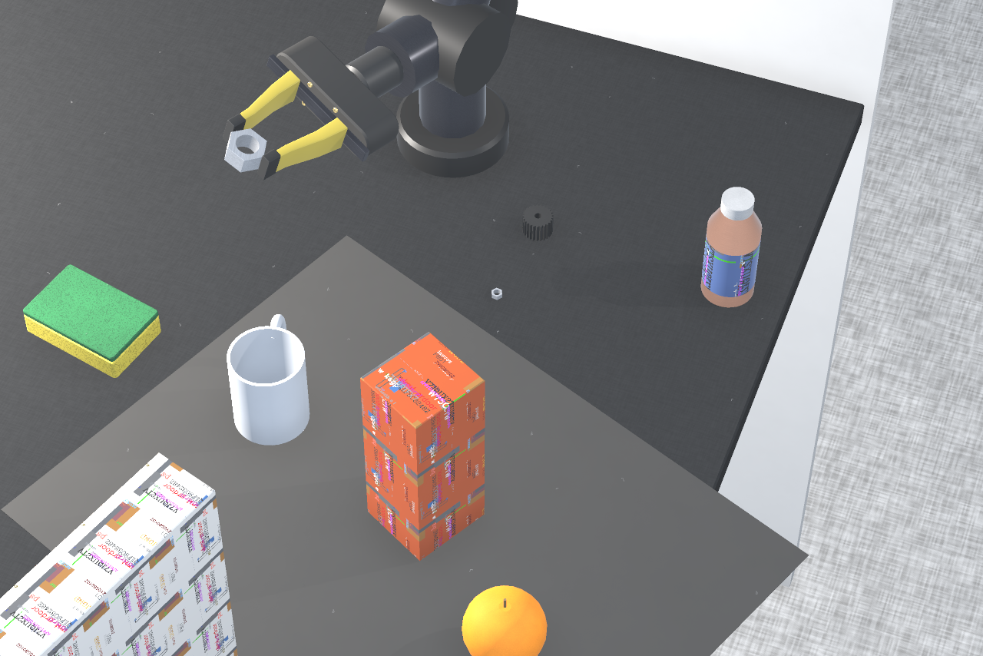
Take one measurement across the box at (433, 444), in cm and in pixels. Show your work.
Actual size ≈ 10.2 cm
Opposite edges: (364, 449), (483, 442)
Size in pixels = √((483 - 364)² + (449 - 442)²) = 119 px
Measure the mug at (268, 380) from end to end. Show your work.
Actual size ≈ 10.7 cm
Opposite edges: (262, 327), (276, 444)
Size in pixels = √((276 - 262)² + (444 - 327)²) = 118 px
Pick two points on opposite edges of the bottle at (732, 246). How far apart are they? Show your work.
Actual size ≈ 5.0 cm
Opposite edges: (705, 243), (759, 250)
Size in pixels = √((759 - 705)² + (250 - 243)²) = 54 px
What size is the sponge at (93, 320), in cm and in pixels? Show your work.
Actual size ≈ 11.2 cm
Opposite edges: (41, 292), (144, 348)
Size in pixels = √((144 - 41)² + (348 - 292)²) = 117 px
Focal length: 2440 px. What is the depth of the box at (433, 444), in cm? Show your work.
Depth = focal length · actual size / size in pixels = 2440 · 10.2 / 119 = 209.1 cm
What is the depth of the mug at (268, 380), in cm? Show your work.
Depth = focal length · actual size / size in pixels = 2440 · 10.7 / 118 = 221.3 cm
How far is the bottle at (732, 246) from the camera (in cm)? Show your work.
Depth = focal length · actual size / size in pixels = 2440 · 5.0 / 54 = 225.9 cm
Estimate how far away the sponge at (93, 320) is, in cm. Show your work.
Depth = focal length · actual size / size in pixels = 2440 · 11.2 / 117 = 233.6 cm
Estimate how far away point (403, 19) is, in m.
2.231
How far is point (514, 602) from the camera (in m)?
2.014
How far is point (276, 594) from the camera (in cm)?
209.5
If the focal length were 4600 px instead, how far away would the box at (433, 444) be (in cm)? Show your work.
Depth = focal length · actual size / size in pixels = 4600 · 10.2 / 119 = 394.3 cm
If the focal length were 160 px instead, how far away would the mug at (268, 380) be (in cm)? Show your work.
Depth = focal length · actual size / size in pixels = 160 · 10.7 / 118 = 14.5 cm
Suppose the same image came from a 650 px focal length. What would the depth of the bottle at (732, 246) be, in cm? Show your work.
Depth = focal length · actual size / size in pixels = 650 · 5.0 / 54 = 60.2 cm
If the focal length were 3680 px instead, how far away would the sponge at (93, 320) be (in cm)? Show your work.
Depth = focal length · actual size / size in pixels = 3680 · 11.2 / 117 = 352.3 cm
